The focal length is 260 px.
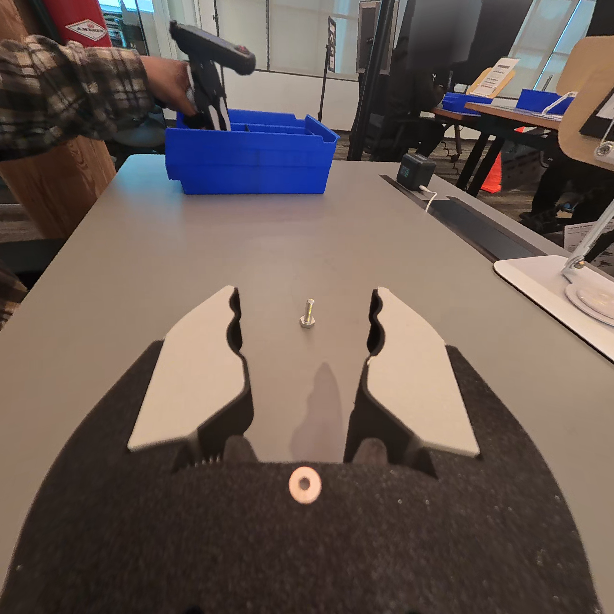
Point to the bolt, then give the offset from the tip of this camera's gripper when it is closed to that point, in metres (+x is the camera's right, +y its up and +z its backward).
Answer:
(307,313), offset (0.001, -0.016, -0.110)

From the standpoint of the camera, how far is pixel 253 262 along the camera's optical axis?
333 millimetres

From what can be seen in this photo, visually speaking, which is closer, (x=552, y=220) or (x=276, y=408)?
(x=276, y=408)

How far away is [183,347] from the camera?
0.086 m

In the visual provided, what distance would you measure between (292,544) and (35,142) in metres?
0.601

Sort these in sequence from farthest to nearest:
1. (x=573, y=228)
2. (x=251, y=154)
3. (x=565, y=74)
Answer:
(x=565, y=74) → (x=573, y=228) → (x=251, y=154)

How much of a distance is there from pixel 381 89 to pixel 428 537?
2703mm

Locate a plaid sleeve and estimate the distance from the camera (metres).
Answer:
(66, 89), 0.370 metres

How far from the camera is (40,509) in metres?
0.048

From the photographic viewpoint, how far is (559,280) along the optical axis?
1.198 ft

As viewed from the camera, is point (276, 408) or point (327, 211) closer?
point (276, 408)

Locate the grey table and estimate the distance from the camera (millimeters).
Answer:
(166, 259), 321 millimeters

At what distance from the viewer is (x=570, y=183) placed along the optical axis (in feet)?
6.126

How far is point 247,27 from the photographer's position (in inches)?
144.72

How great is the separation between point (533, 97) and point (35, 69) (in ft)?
8.496

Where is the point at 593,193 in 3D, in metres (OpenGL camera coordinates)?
(1.719, 0.682, -1.546)

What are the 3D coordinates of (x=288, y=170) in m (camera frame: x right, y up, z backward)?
(-0.034, 0.249, -0.470)

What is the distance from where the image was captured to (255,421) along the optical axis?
0.190m

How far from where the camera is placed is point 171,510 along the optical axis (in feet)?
0.149

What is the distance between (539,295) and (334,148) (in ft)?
1.278

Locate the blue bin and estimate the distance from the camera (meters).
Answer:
(253,166), 0.451 meters
